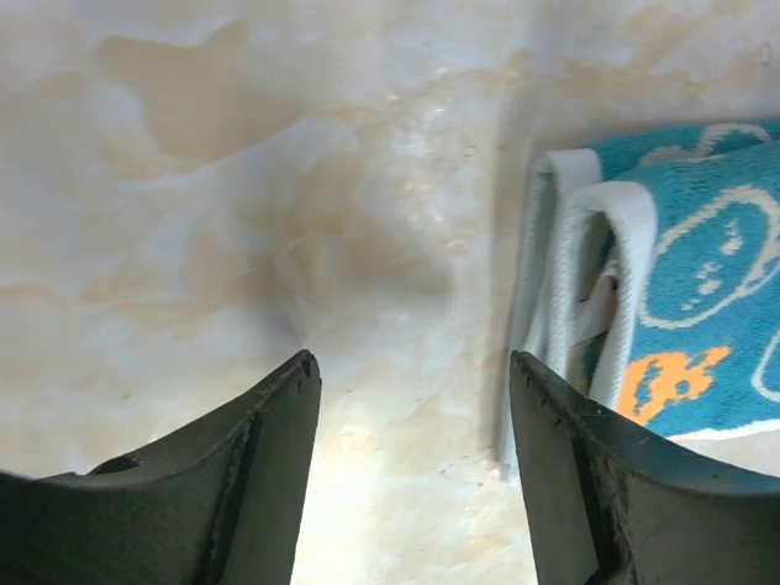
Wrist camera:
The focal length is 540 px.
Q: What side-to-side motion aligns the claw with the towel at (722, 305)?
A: right by 9.8 cm
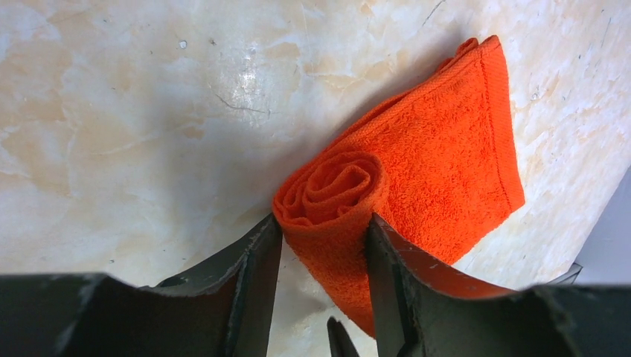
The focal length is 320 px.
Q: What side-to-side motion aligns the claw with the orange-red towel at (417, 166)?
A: right by 5.1 cm
